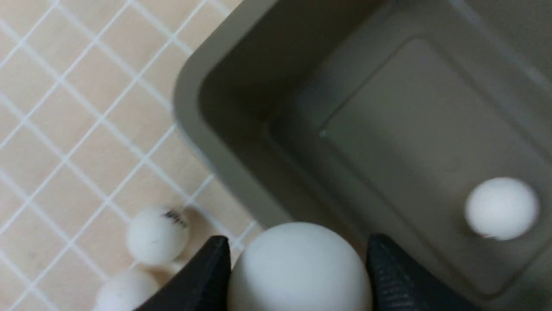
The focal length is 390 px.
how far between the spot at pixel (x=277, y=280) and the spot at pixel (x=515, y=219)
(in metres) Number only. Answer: 0.192
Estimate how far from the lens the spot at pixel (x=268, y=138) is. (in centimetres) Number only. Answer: 29.0
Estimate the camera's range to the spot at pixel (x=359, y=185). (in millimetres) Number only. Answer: 285
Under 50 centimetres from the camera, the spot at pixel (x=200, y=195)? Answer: yep
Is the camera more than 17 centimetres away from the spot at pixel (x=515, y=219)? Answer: yep
